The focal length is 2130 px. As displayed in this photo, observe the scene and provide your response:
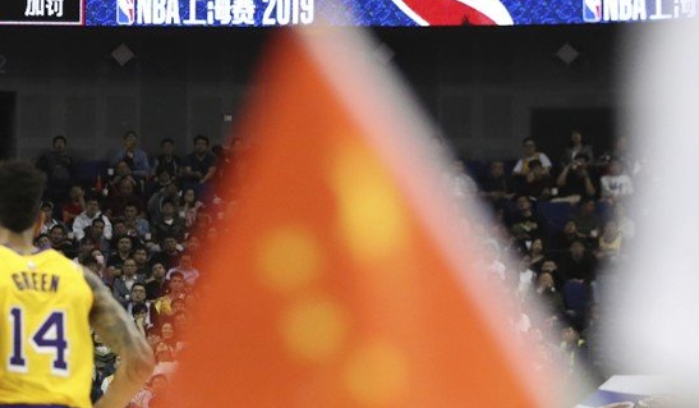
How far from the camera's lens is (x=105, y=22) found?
33.4 metres

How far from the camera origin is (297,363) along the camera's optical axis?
227 cm

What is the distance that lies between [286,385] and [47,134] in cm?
3446

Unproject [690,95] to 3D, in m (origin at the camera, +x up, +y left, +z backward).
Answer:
(0.07, -0.23, -1.48)

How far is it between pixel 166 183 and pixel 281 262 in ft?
99.4

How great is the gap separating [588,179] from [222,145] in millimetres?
6502

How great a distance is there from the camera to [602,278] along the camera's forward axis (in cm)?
2807

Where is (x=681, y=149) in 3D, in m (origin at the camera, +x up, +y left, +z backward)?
(0.04, -0.23, -1.47)

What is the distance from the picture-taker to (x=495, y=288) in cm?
179

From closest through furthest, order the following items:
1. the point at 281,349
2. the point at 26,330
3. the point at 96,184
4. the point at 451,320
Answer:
the point at 451,320
the point at 281,349
the point at 26,330
the point at 96,184

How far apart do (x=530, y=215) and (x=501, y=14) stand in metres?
4.21

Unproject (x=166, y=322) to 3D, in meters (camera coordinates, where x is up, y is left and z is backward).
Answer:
(-1.43, 2.19, -25.40)

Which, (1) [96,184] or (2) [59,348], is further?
(1) [96,184]

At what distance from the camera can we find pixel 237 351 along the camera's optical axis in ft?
7.84

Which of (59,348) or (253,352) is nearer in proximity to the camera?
(253,352)

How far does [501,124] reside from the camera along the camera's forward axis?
37.1 meters

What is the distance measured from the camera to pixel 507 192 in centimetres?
3265

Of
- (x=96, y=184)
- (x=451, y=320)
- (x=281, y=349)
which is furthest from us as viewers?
(x=96, y=184)

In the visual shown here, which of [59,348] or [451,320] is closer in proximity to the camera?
[451,320]

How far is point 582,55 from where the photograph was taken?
37118 mm

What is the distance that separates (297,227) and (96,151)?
3471 centimetres

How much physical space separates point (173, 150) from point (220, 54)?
3.68m

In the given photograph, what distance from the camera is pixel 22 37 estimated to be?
120 ft
